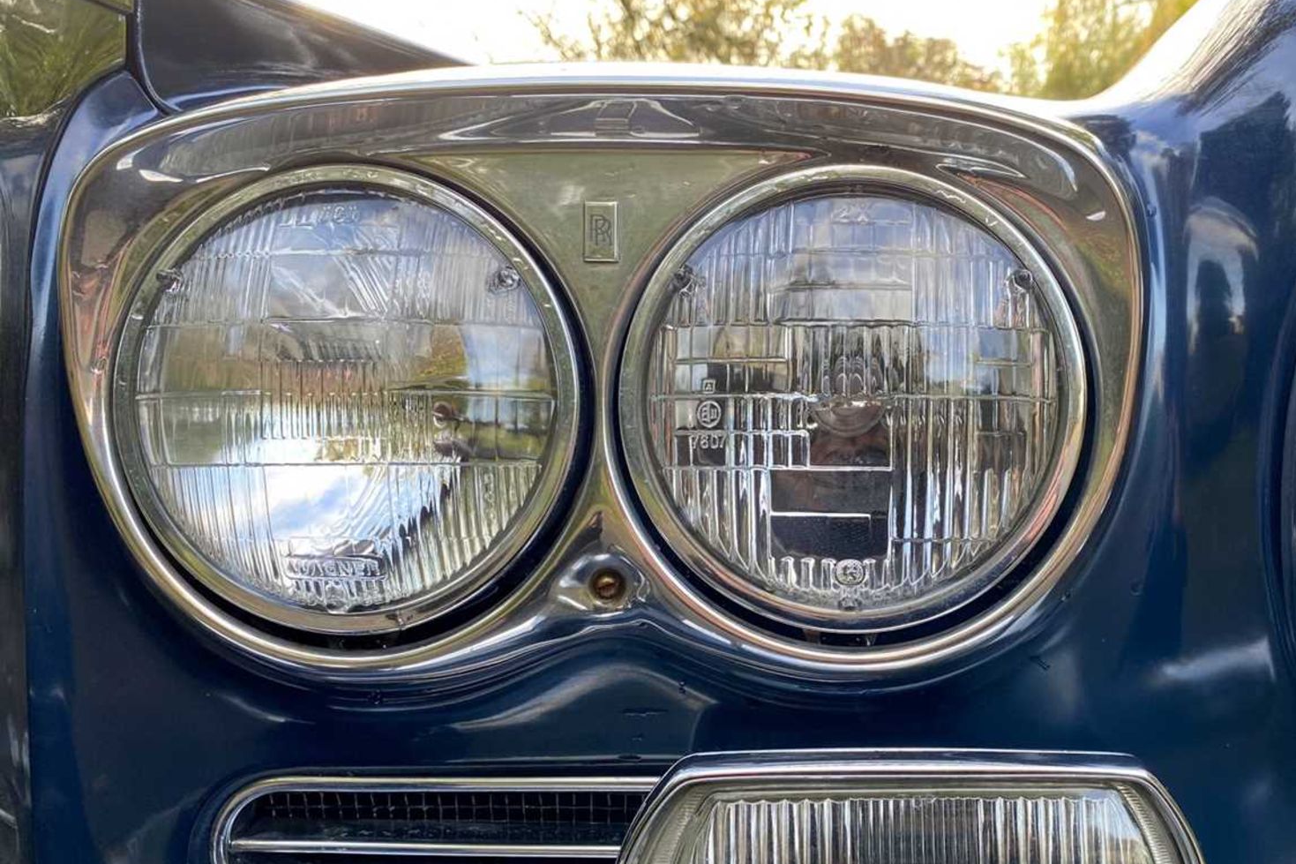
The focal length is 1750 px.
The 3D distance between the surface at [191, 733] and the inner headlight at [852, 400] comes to 23.9 centimeters.
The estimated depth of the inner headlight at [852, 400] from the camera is 54.2 centimeters.
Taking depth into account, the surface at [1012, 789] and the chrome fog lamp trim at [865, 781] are 4.4 centimeters apart.
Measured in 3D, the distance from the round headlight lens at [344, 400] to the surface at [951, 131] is 20.7 centimeters.
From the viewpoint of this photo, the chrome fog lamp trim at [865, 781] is 50.8 centimeters away.
